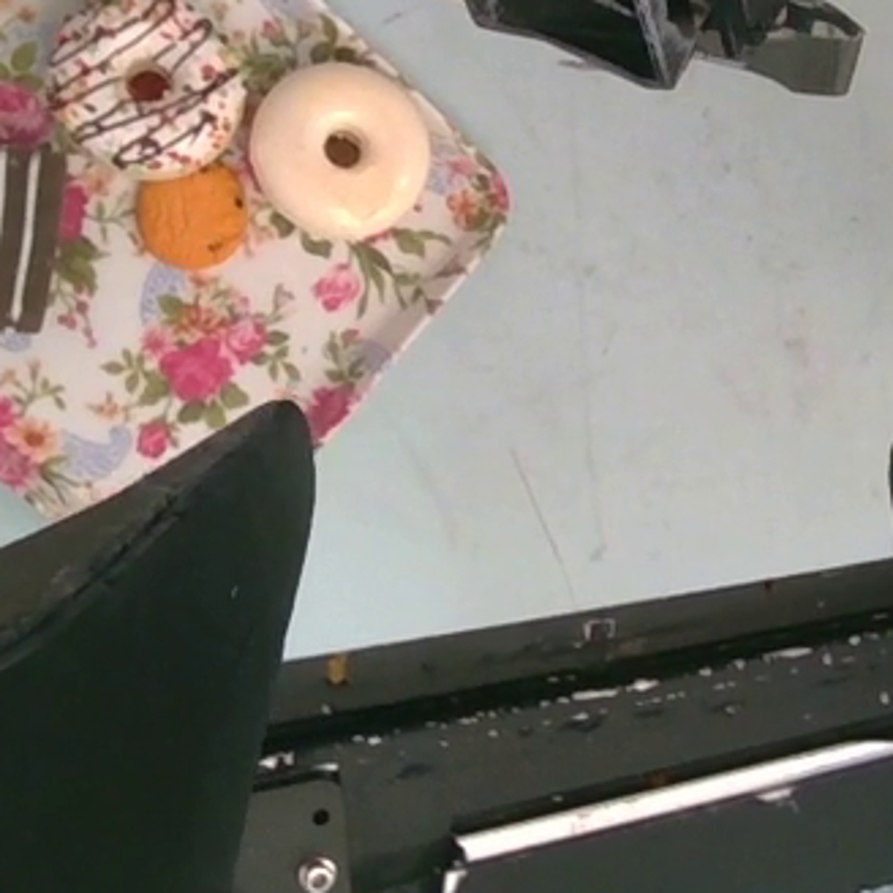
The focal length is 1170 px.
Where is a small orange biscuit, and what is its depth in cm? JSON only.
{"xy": [189, 208], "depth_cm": 44.6}
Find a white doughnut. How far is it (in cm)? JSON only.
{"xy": [341, 153], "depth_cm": 46.5}
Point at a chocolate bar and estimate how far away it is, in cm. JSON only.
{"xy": [12, 175], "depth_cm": 40.6}
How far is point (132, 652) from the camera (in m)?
0.095
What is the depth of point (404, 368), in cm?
48.6
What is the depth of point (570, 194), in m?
0.520
